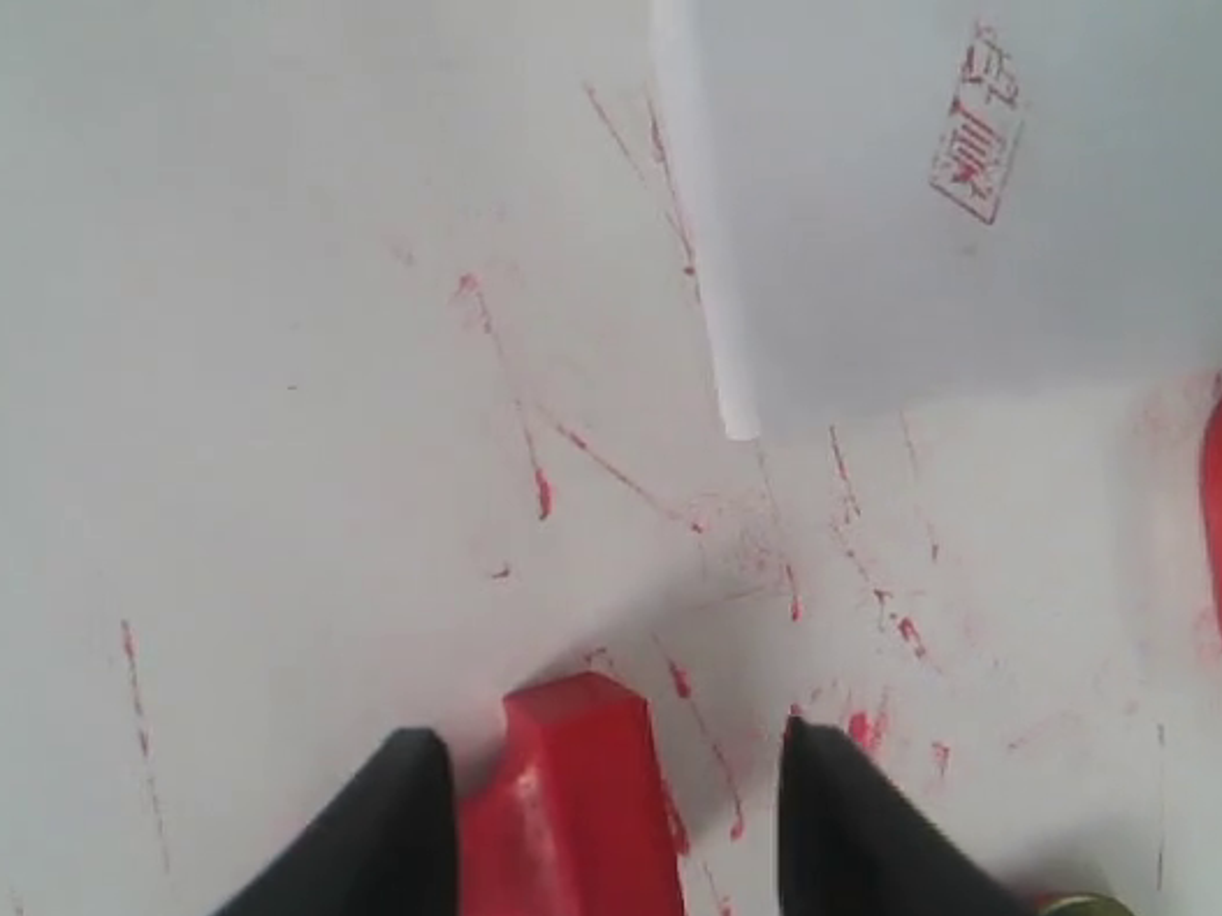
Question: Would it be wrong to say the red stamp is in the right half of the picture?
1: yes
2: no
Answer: 2

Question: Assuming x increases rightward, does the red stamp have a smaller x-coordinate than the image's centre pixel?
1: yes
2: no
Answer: 2

